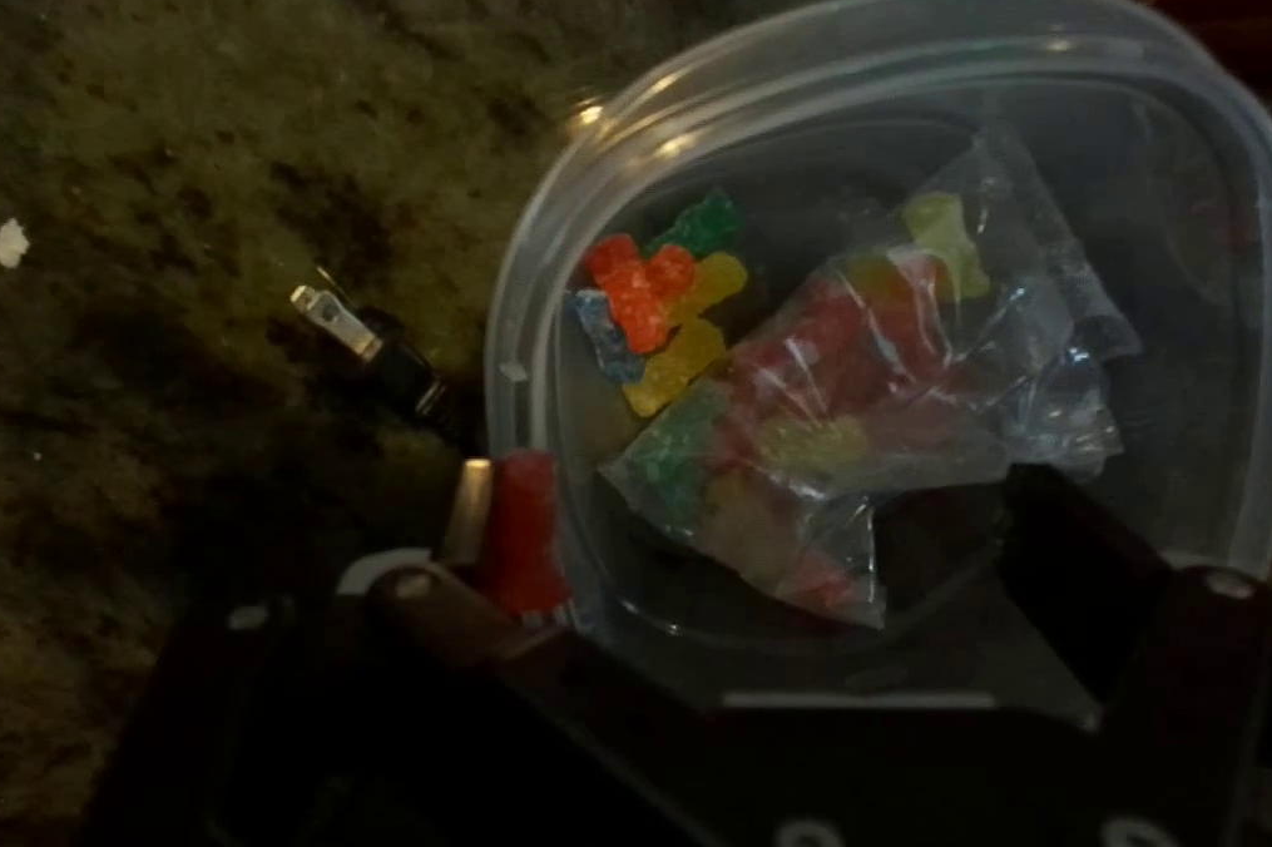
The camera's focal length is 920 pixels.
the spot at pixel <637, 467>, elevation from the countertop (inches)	0.9
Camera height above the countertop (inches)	9.2
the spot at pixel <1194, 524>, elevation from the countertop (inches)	2.9
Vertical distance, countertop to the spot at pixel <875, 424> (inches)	1.9
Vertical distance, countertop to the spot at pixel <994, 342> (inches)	2.1
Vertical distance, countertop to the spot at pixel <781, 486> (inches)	1.7
